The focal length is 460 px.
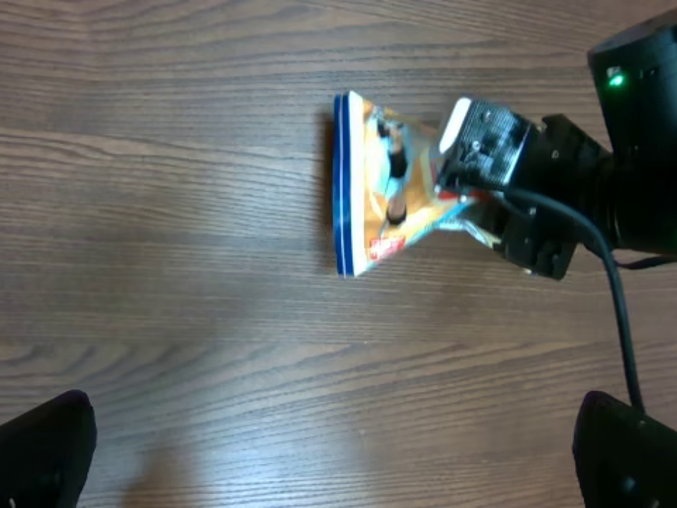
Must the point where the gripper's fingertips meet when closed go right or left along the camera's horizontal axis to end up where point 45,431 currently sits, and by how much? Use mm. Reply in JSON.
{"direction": "left", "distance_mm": 49}

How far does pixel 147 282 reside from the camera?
358 millimetres

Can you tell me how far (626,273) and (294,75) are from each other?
1.280 feet

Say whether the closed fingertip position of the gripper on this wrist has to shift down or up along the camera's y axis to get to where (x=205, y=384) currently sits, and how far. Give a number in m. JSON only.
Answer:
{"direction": "down", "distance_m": 0.074}

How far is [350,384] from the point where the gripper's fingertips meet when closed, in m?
0.325

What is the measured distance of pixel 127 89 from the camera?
344mm

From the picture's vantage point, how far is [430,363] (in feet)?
1.407

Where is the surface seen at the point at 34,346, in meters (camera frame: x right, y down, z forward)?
(-0.232, 0.071, 0.340)

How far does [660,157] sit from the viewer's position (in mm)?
222

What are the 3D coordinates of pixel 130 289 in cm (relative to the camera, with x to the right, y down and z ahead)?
(-16.4, 2.8, 35.6)

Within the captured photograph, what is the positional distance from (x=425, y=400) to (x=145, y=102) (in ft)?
1.154

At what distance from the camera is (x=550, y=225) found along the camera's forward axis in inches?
11.86

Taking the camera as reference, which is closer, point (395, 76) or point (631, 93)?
point (631, 93)

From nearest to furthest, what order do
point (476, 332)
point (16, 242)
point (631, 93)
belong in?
point (631, 93), point (16, 242), point (476, 332)

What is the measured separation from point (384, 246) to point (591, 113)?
0.267 meters

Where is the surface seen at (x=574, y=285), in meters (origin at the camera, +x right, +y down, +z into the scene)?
(0.237, 0.032, 0.465)

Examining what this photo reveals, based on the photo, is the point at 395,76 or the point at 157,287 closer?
the point at 157,287

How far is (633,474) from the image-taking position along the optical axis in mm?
74

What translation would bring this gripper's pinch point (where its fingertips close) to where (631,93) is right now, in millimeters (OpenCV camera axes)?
(141, -109, 123)

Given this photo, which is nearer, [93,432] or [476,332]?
[93,432]

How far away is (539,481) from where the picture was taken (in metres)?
0.472

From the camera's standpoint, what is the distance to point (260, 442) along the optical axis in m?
0.392

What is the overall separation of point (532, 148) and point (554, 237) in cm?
6.4

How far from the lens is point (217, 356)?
377 mm

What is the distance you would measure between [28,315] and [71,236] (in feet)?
0.222

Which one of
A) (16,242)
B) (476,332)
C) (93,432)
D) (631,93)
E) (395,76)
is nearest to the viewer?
(93,432)

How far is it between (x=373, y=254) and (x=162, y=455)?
0.239m
